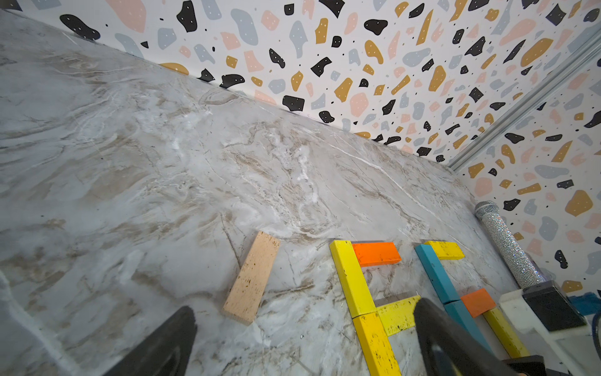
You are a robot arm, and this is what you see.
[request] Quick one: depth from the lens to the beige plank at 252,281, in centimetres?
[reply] 21.1 cm
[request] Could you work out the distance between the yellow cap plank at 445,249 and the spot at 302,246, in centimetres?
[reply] 29.5 cm
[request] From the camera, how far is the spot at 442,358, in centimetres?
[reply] 7.8 cm
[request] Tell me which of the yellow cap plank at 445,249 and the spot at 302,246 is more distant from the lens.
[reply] The yellow cap plank at 445,249
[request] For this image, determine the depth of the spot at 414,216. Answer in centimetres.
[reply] 44.6 cm
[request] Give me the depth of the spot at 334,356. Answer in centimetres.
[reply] 21.5 cm
